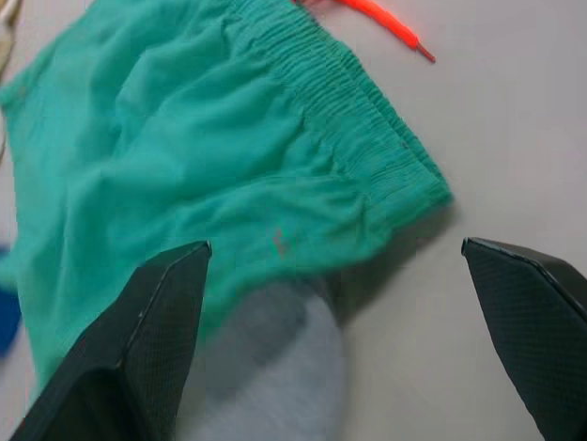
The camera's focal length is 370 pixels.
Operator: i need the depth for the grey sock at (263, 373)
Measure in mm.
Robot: approximately 152 millimetres
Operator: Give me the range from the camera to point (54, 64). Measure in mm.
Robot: approximately 263 millimetres
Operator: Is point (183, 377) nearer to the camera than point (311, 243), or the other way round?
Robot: point (183, 377)
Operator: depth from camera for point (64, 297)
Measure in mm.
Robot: approximately 160 millimetres
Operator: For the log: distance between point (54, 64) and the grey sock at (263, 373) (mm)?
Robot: approximately 262 millimetres
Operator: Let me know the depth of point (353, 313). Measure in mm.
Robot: approximately 155 millimetres
